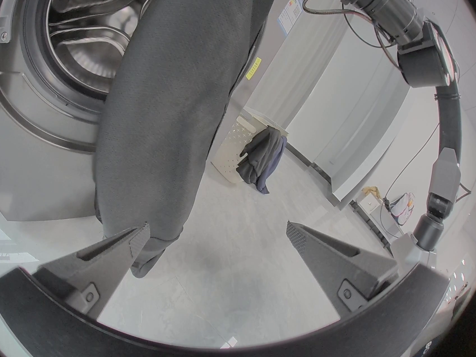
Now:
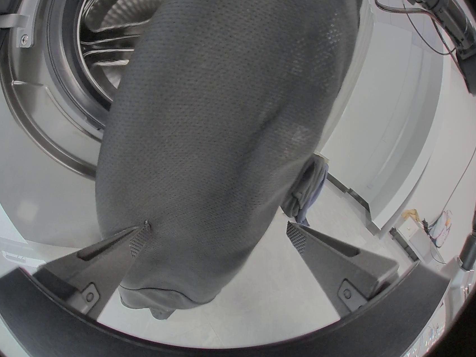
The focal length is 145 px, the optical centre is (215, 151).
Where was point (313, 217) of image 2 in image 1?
[273, 185]
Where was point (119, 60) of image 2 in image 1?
[83, 38]
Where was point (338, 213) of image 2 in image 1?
[299, 184]
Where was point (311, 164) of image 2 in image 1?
[266, 135]
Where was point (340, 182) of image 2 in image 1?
[305, 157]
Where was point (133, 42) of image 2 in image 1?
[97, 20]
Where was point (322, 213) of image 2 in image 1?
[283, 183]
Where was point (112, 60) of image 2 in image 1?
[77, 38]
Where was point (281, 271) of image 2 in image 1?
[241, 232]
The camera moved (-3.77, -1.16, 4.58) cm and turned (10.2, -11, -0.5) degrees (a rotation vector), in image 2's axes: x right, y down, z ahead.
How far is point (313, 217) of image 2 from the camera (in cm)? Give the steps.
In image 1: (273, 185)
Lens distortion: too large to triangulate
Depth by eye: about 76.2 cm
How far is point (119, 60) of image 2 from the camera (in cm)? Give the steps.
In image 1: (83, 38)
Lens distortion: too large to triangulate
Depth by eye: about 30.7 cm
